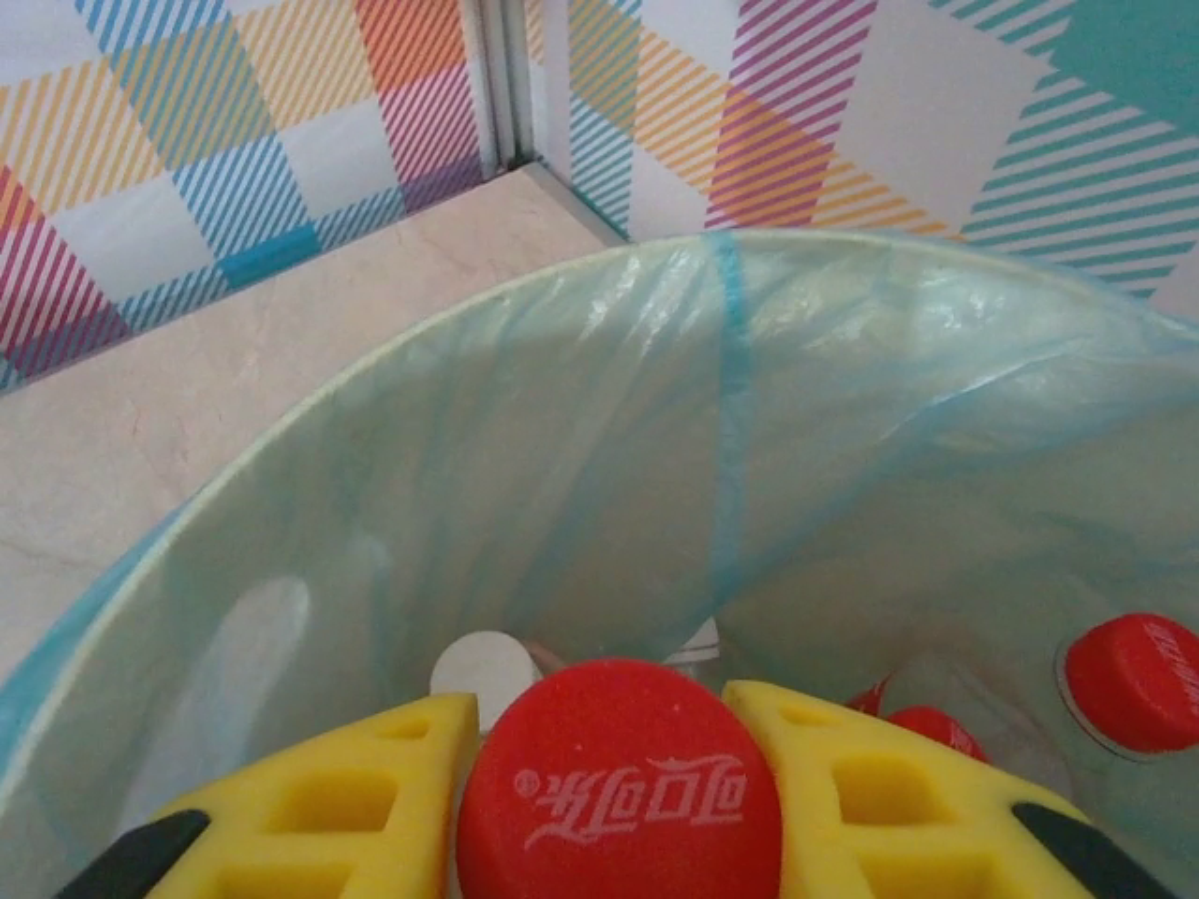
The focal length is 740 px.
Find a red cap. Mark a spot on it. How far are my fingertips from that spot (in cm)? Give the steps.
Where the fingertips would meet: at (602, 729), depth ≈ 9.3 cm
Red cap: at (619, 781), depth ≈ 7.1 cm
Forward = object depth − fingertip depth = 7.1 − 9.3 = -2.2 cm
Right of the fingertips ≈ 0.1 cm
Down from the fingertips ≈ -0.3 cm
Straight-line distance = √(forward² + right² + down²) = √((-2.2)² + 0.1² + (-0.3)²) = 2.2 cm
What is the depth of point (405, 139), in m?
0.66
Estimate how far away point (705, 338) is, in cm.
18.5
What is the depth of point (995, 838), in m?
0.06
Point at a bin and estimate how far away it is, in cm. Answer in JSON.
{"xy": [872, 450], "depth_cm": 19.9}
